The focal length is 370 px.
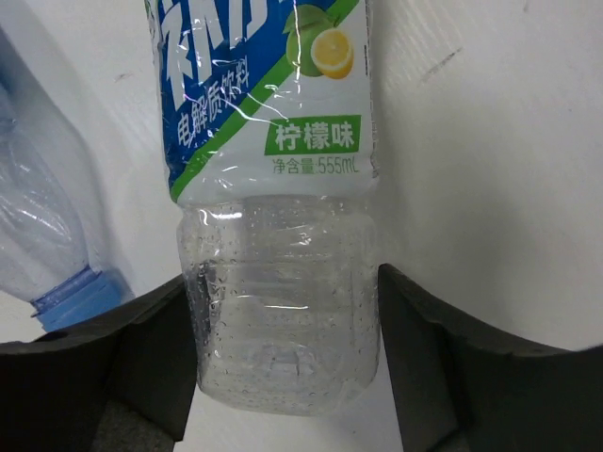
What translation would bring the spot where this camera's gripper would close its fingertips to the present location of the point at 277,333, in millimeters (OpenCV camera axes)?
(-4, 14, -37)

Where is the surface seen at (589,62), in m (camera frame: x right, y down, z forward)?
(0.097, -0.056, 0.127)

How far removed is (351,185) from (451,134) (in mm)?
69

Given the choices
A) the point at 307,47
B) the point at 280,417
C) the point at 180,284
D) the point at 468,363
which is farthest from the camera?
the point at 280,417

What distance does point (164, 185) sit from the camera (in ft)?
0.550

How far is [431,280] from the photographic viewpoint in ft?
0.508

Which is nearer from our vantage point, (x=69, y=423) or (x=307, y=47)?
(x=69, y=423)

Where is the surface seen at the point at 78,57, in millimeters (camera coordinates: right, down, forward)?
(-102, -73, 161)

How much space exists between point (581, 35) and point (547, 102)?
2.3 centimetres

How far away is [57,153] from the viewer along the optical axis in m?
0.165

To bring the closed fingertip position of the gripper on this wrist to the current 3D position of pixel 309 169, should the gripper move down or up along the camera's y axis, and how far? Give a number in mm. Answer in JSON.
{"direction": "up", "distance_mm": 32}

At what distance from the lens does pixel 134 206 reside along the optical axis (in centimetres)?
17.3

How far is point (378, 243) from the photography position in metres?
0.156

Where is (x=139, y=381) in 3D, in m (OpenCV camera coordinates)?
(-0.038, 0.036, 0.082)

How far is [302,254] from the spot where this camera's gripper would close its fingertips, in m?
0.045

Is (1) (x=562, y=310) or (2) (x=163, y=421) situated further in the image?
(1) (x=562, y=310)

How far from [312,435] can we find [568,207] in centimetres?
15.6

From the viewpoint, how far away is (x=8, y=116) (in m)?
0.149

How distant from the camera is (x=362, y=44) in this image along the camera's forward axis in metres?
0.088

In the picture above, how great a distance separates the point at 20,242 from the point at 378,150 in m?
0.165

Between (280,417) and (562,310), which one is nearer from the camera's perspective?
(562,310)

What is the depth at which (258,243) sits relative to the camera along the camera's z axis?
0.340ft

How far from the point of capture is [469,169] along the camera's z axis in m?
0.143

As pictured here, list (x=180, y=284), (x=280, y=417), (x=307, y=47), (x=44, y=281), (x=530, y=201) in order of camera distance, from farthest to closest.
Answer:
1. (x=280, y=417)
2. (x=44, y=281)
3. (x=530, y=201)
4. (x=180, y=284)
5. (x=307, y=47)

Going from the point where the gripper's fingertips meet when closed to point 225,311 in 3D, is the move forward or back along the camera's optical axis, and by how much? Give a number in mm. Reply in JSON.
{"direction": "back", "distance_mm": 38}

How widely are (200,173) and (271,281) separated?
0.121 ft

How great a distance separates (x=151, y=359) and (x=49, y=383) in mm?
35
